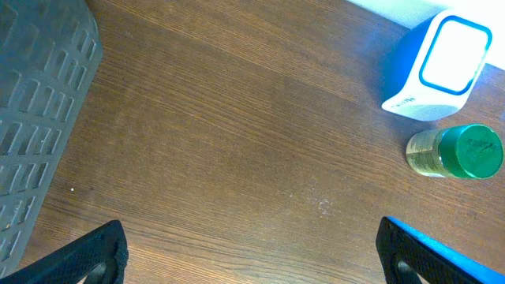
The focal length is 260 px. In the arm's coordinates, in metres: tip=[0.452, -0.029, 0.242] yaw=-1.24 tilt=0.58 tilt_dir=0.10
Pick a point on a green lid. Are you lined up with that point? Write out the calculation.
Green lid: at (470, 148)
Going straight down, the gripper lands at: (224, 187)
Error right in the picture ≈ 0.286 m
Error up in the picture ≈ 0.050 m
Picture right, in the arm's axes = (cos(yaw), sin(yaw)) = (cos(-1.24), sin(-1.24)) = (0.325, -0.946)
Picture up, in the arm's axes = (-sin(yaw), cos(yaw)) = (0.946, 0.325)
Move = error right × picture right + error up × picture up = 0.286 × (0.325, -0.946) + 0.050 × (0.946, 0.325) = (0.140, -0.254) m
Target = tip + move = (0.452, -0.029) + (0.140, -0.254) = (0.592, -0.283) m
Distance to move = √(0.140² + (-0.254)²) = 0.290 m
Lined up (within 0.02 m)? 0.290 ≥ 0.02, so no
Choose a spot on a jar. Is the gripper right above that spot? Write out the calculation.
Jar: at (454, 152)
Going straight down, the gripper lands at: (224, 187)
Error right in the picture ≈ 0.265 m
Error up in the picture ≈ 0.045 m
Picture right, in the arm's axes = (cos(yaw), sin(yaw)) = (cos(-1.24), sin(-1.24)) = (0.325, -0.946)
Picture up, in the arm's axes = (-sin(yaw), cos(yaw)) = (0.946, 0.325)
Move = error right × picture right + error up × picture up = 0.265 × (0.325, -0.946) + 0.045 × (0.946, 0.325) = (0.129, -0.236) m
Target = tip + move = (0.452, -0.029) + (0.129, -0.236) = (0.581, -0.265) m
Distance to move = √(0.129² + (-0.236)²) = 0.269 m
Lined up (within 0.02 m)? 0.269 ≥ 0.02, so no
